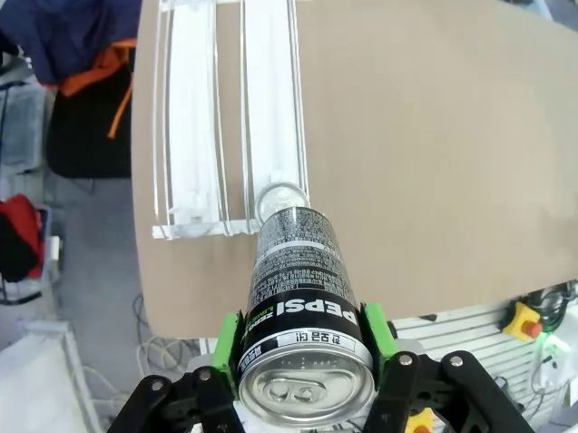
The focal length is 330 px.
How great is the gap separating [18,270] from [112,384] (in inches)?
28.62

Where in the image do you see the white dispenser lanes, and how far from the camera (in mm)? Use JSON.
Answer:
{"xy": [195, 117], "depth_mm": 448}

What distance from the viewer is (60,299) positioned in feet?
4.342

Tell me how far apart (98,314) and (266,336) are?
157.4 centimetres

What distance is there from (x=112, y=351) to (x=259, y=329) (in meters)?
1.600

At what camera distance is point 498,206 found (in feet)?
1.614

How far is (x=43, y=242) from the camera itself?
1162 mm

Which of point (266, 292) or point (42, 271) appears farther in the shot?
point (42, 271)

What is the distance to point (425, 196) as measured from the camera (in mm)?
481

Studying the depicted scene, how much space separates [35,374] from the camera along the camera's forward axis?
1.030 m

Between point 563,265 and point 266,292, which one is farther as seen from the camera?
point 563,265

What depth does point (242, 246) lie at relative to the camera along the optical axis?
46.6 centimetres

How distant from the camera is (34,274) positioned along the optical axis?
112.4 centimetres

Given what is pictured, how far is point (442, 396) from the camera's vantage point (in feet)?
0.304

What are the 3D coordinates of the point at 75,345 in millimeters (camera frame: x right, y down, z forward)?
(-1081, 631, 1320)

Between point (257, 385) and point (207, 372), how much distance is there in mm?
19

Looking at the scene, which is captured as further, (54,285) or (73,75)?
(54,285)

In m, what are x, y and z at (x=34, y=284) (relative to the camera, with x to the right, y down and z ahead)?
(-1.156, 0.290, 1.152)
